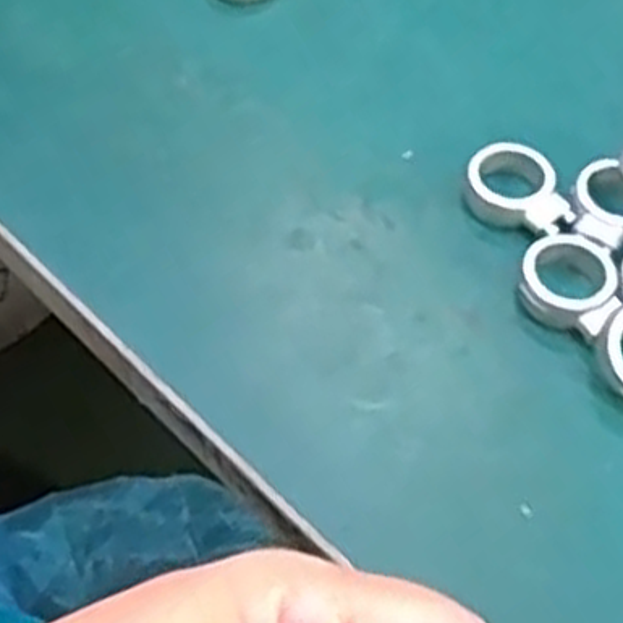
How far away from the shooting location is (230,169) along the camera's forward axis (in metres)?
0.334

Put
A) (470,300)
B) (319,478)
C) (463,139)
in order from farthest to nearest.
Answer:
(463,139), (470,300), (319,478)

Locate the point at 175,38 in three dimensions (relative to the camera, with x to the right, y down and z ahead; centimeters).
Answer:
(-4.5, -9.1, 36.9)

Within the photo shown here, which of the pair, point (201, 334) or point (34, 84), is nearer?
point (201, 334)

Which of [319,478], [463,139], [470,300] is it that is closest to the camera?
[319,478]

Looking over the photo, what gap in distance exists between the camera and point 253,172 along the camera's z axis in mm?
333

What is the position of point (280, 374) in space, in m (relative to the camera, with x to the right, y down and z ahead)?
(-0.008, 0.016, 0.294)

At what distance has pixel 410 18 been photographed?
379 millimetres

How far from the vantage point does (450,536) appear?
0.274 m

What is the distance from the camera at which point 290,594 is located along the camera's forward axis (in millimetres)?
222

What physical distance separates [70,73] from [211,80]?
0.046 meters

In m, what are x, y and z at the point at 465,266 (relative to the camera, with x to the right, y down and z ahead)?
(0.043, -0.013, 0.320)

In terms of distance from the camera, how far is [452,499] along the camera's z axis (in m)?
0.279

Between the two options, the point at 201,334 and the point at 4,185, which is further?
the point at 4,185

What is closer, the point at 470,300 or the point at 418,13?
the point at 470,300

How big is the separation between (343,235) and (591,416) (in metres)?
0.084

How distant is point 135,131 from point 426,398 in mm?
124

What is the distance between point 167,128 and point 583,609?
0.598ft

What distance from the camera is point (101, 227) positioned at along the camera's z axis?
1.052 feet

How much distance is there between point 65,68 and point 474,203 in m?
0.139

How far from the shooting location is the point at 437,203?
332mm

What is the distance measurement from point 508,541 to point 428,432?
3.3 centimetres

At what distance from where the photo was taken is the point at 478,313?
1.024ft
